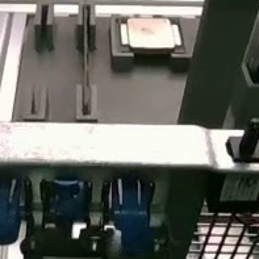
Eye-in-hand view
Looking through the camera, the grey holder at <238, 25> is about thirty-one centimetres away.
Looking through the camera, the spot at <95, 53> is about forty-four centimetres away.
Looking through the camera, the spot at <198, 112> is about thirty-six centimetres away.
